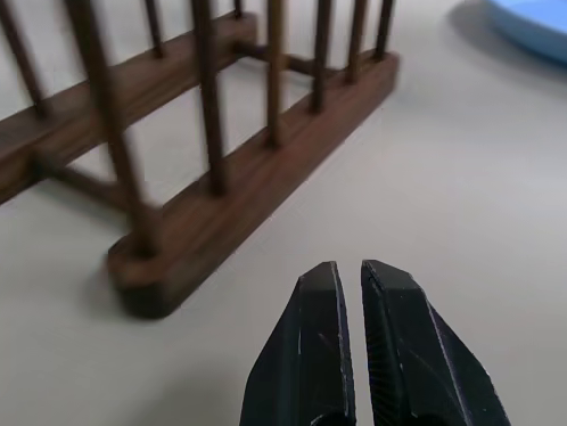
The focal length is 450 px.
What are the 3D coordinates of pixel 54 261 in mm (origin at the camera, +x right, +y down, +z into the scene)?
(-85, 18, 169)

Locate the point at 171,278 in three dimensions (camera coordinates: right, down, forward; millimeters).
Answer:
(-35, 21, 141)

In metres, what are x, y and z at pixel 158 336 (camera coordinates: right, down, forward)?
(-0.041, 0.041, 0.147)

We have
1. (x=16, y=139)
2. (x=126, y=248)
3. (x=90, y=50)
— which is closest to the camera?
(x=90, y=50)

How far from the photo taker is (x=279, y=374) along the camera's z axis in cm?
6.5

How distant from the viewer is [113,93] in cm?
11.1

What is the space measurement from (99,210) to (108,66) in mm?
96

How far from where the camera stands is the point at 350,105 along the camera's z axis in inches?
8.81

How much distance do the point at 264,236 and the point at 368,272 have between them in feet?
0.317

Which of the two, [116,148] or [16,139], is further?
[16,139]

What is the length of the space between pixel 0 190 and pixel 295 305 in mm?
162

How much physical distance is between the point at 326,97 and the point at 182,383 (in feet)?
0.483

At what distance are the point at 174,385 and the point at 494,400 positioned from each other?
0.100 meters

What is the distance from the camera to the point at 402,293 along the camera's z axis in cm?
7.7

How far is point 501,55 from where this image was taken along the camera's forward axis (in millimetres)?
319

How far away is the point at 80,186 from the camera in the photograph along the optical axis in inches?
7.15

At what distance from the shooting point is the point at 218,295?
0.525 feet

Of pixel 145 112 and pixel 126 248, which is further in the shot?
pixel 145 112

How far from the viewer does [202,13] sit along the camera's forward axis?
0.125 meters

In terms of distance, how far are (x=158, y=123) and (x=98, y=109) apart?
0.129 meters

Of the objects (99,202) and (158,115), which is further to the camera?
(158,115)

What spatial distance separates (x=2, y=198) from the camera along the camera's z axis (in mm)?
190

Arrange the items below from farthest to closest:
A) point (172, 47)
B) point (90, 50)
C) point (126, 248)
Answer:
point (172, 47) → point (126, 248) → point (90, 50)
